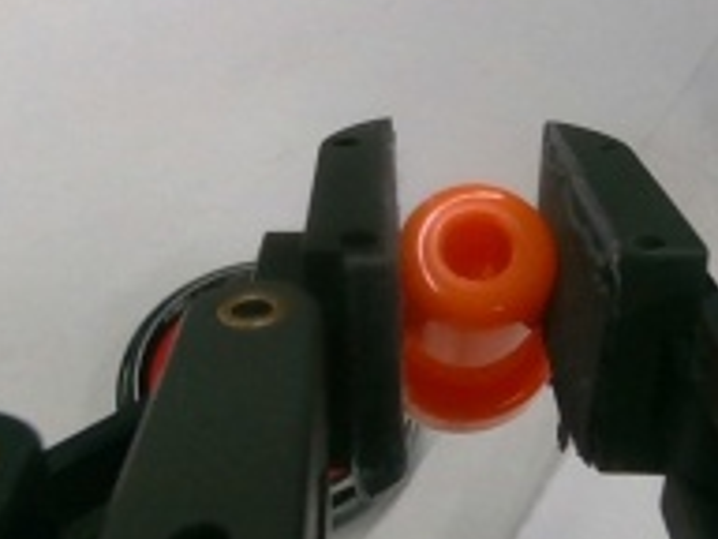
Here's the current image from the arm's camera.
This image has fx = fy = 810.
- Work out how far the surface at column 375, row 237 is from the camera's viewpoint. (in centimeters) Number only.
= 8.2
- Which of the surface at column 547, row 54 or the surface at column 256, row 413 is the shorter distance from the camera?
= surface at column 256, row 413
- how far away is the surface at column 211, row 387 from the camera in this shot
(in centimeters) Number only.
= 6.7
- Distance from camera: which is greater, the surface at column 338, row 320 or the surface at column 31, row 9?
= surface at column 31, row 9
- the surface at column 618, row 376 further than 11 cm from cam
= no
